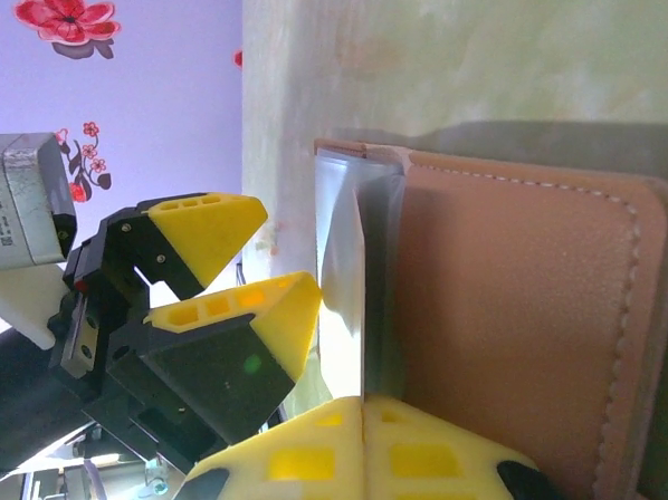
gap fingertips the card holder at 518,313: 0.042 m.
